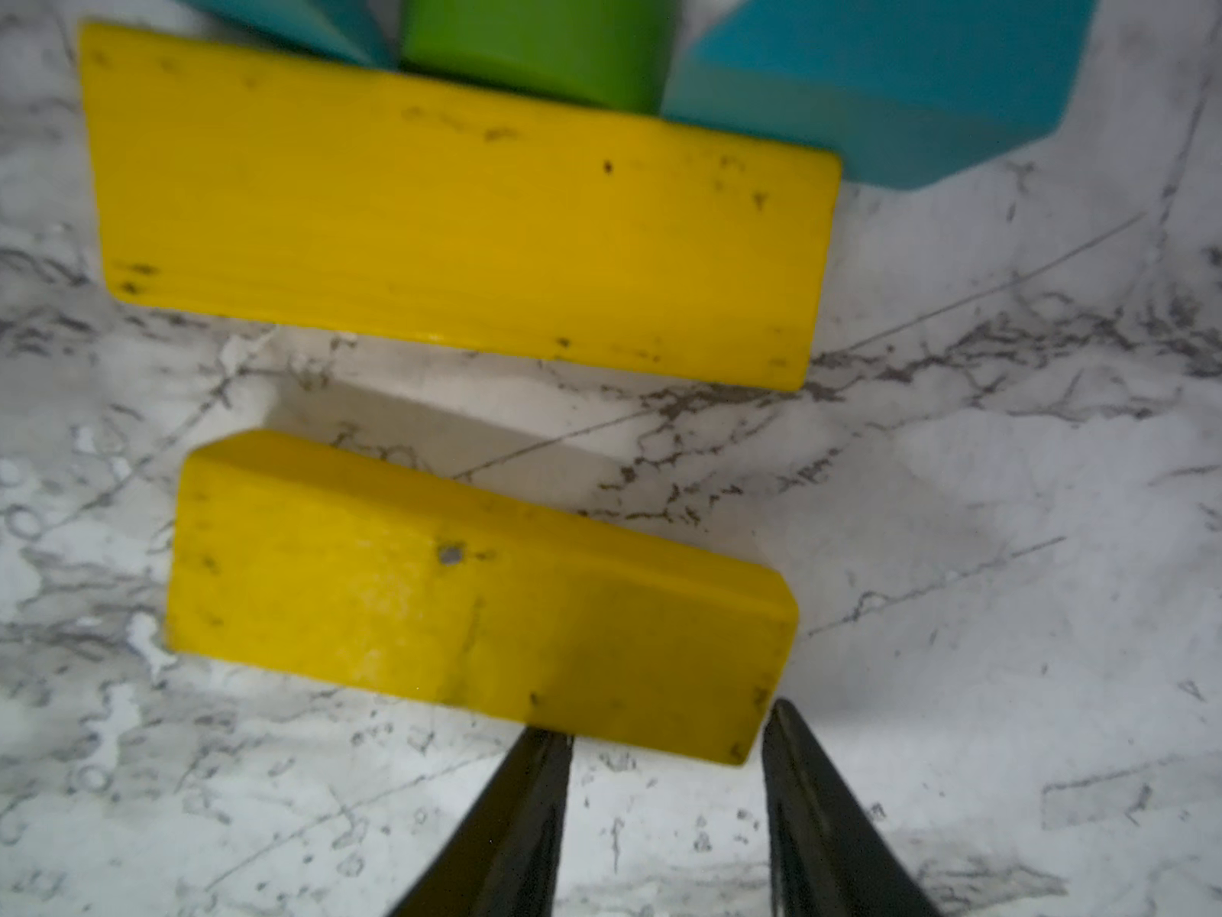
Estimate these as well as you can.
Input: Which way in the image, up or down, should the robot move the yellow bar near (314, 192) to put it at the green cylinder?
Output: up
Input: To get the green cylinder over to the yellow bar, would it have to go right or left in the image?
Output: left
